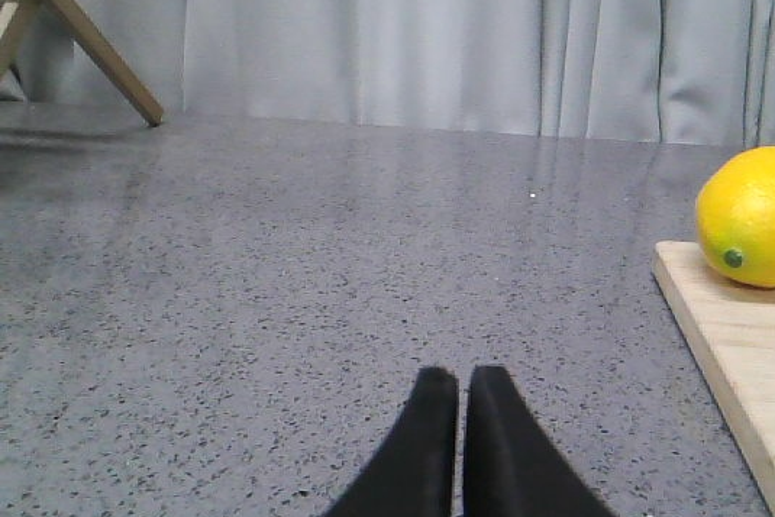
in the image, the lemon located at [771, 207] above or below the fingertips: above
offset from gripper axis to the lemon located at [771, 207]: right: 14.7cm, down: 4.3cm
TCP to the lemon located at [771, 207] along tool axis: 21.6cm
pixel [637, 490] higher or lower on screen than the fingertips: lower
